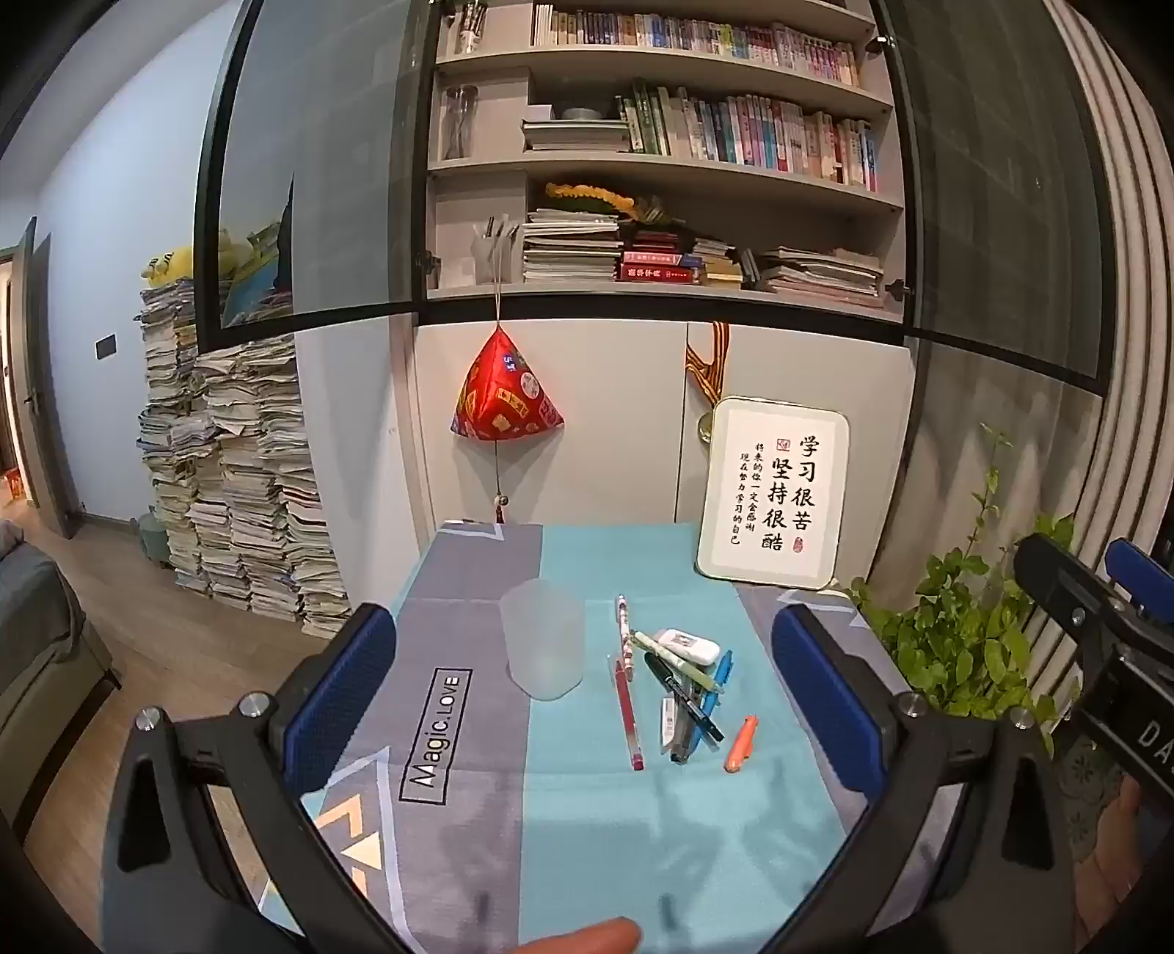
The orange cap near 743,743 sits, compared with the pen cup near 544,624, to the right in the photo.
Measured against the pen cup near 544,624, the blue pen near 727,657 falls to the right in the image.
